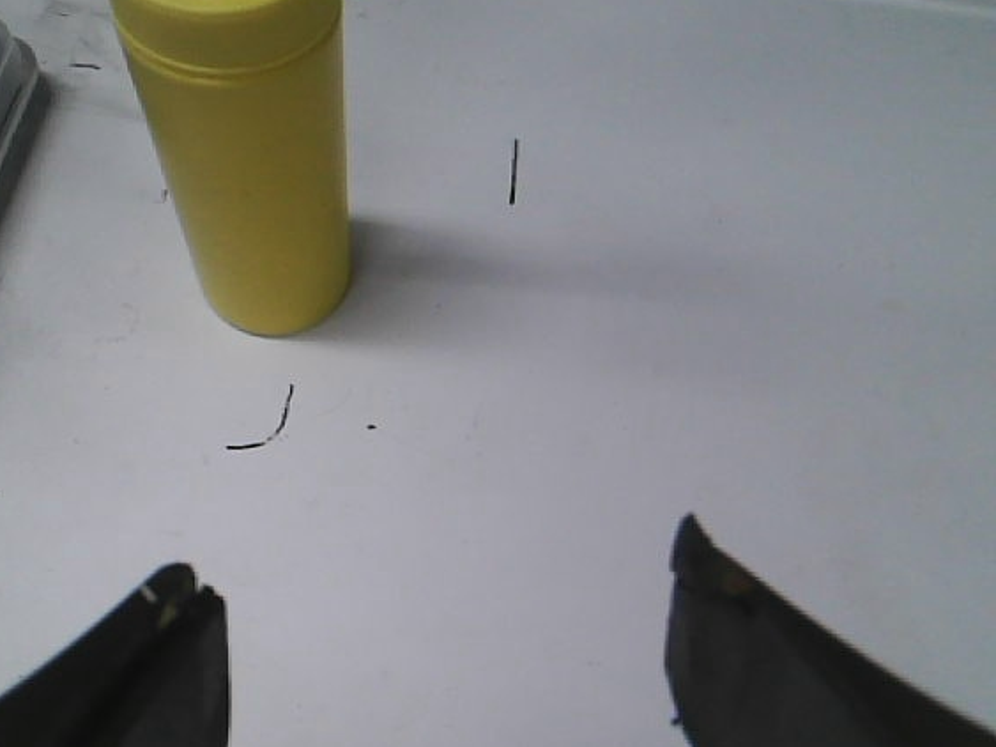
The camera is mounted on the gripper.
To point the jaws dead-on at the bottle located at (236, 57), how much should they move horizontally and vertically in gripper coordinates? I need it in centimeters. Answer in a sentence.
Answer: The gripper should go 5.3 cm left and 7.0 cm up.
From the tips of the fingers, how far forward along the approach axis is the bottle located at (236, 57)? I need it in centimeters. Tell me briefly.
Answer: 14.5 cm more.
